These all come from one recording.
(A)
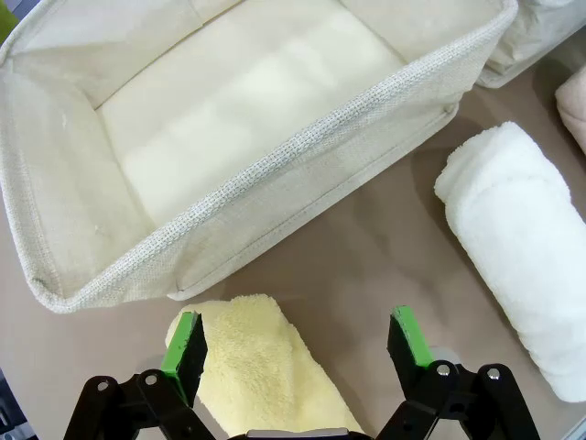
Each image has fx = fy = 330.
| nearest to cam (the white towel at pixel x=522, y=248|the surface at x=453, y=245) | the white towel at pixel x=522, y=248 |
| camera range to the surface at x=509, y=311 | 186mm |
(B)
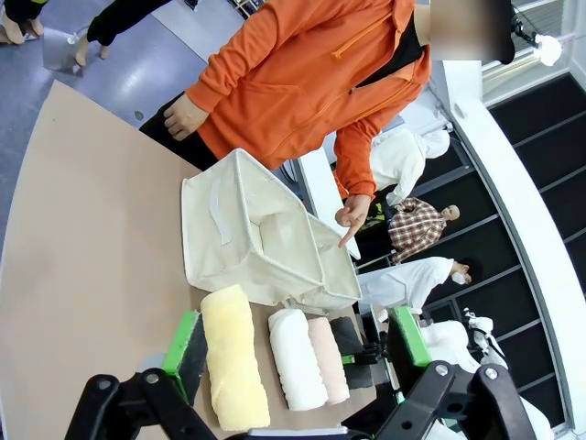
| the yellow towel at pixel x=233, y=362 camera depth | 449mm |
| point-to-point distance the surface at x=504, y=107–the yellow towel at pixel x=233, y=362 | 4791mm |
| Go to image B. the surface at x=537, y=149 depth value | 3401mm |
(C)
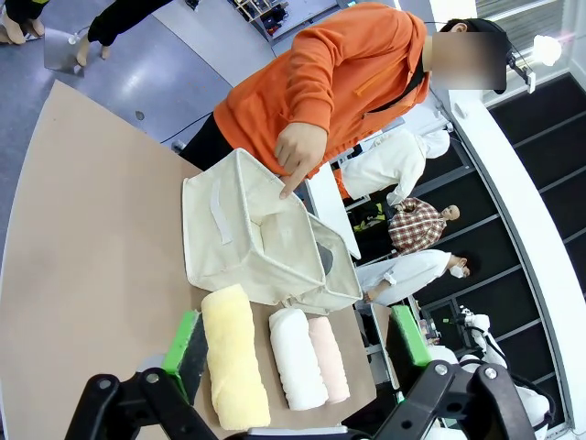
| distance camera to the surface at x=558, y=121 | 3236mm |
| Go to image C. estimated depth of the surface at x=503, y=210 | 3625mm |
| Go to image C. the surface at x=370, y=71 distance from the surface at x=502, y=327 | 4108mm |
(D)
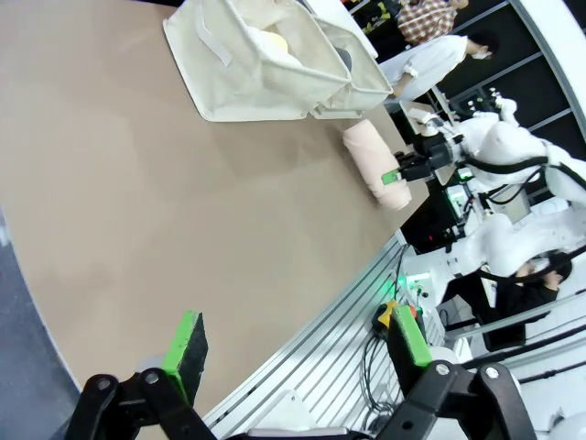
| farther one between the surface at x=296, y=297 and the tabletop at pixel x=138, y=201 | the surface at x=296, y=297 |
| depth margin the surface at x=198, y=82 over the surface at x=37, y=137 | 182mm |
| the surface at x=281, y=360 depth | 587mm |
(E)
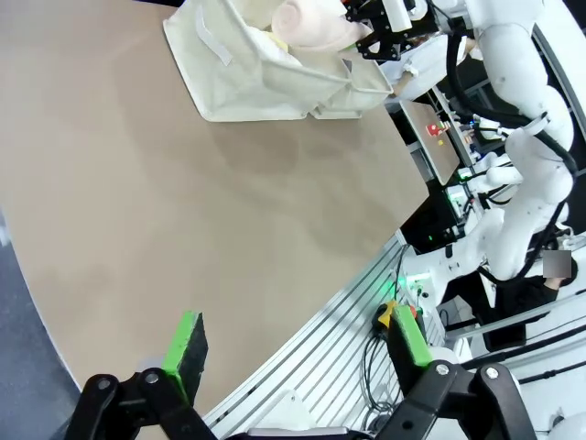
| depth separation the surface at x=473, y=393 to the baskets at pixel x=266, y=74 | 327mm |
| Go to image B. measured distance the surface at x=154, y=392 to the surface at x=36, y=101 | 1690mm |
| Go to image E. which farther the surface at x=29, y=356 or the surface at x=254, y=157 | the surface at x=254, y=157 |
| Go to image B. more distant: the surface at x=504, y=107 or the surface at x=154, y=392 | the surface at x=504, y=107 |
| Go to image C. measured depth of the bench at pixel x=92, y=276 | 361mm |
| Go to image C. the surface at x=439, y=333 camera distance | 3989mm |
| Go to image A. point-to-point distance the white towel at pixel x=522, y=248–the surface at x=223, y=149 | 224mm |
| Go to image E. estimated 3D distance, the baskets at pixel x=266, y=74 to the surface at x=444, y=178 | 1857mm |
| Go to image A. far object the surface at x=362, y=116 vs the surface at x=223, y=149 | the surface at x=223, y=149 |
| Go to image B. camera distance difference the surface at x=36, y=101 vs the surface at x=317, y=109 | 407mm |
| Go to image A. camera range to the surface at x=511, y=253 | 165mm |
